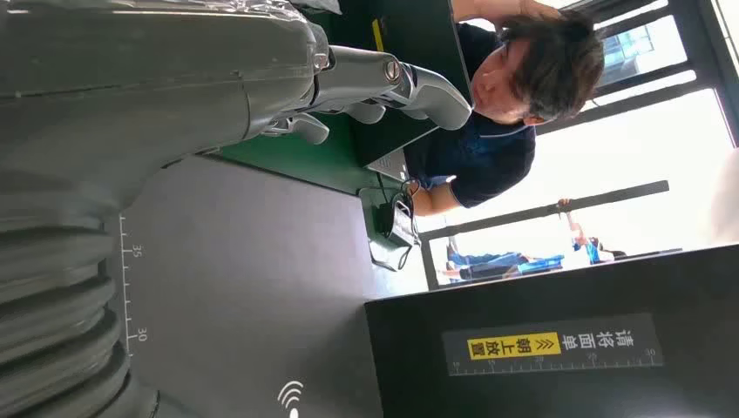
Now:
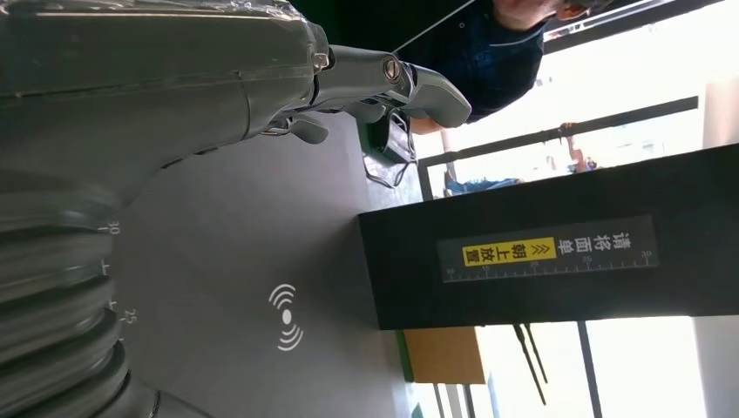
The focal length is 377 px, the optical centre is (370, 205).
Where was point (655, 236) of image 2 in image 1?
[657, 335]
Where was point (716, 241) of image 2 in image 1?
[718, 343]
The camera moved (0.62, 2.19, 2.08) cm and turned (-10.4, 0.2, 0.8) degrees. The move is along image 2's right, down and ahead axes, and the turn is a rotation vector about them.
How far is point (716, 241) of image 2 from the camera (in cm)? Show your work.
Same point in image 1: (718, 343)
Lens distortion: small
Without the rotation = (718, 343) rotated by (10.4, -0.2, -0.8) degrees = (701, 265)
Disparity in y = 265 − 241 = 24 px
Pixels from centre = 265 − 205 = 60 px
Depth = (focal length × move down − pixels from centre × move ahead) / disparity = (377 × 2.19 − 60 × 2.08) / 24 = (825.63 − 124.8) / 24 = 700.83 / 24 = 29.2 cm
